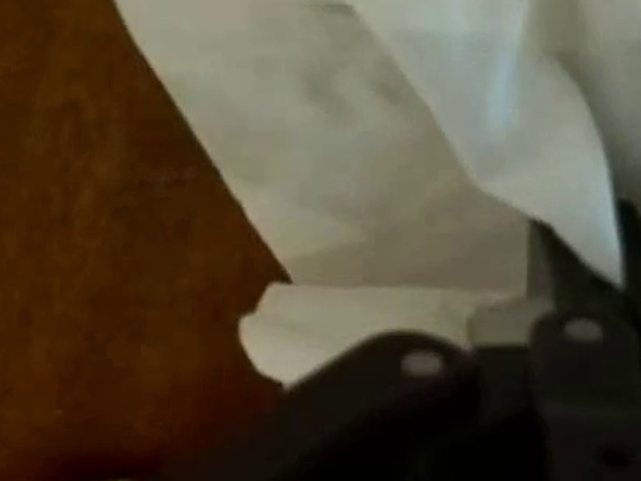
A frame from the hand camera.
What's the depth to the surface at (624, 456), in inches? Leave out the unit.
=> 3.9
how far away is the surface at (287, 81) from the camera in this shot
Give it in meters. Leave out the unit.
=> 0.168
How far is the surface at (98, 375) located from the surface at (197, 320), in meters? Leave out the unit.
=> 0.023
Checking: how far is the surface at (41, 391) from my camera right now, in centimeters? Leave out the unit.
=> 22.9
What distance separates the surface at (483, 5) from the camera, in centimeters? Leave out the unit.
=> 14.7
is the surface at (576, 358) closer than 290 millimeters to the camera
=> Yes.
